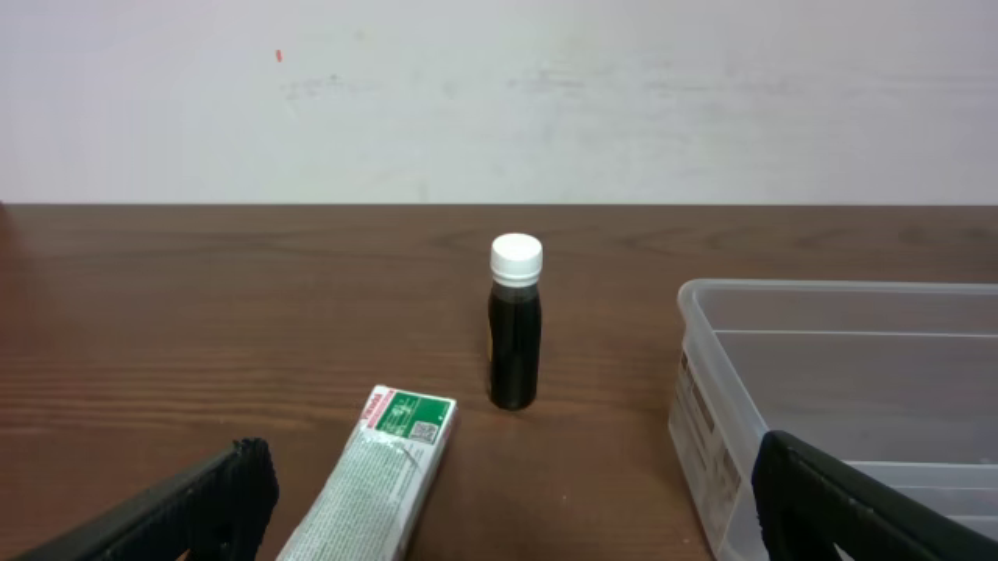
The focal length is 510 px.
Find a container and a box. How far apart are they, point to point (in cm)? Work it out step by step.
Container: pixel (847, 363), depth ~ 30.2 cm
Box: pixel (354, 529), depth ~ 23.1 cm
Offset in the image plane ~ 28.3 cm
Depth offset = 30.2 - 23.1 = 7.1 cm
Straight-line distance = sqrt(offset in the image plane**2 + depth offset**2) = sqrt(28.3**2 + 7.1**2) = 29.2 cm
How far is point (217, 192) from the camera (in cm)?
60.1
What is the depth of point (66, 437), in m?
0.308
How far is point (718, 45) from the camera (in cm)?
53.1
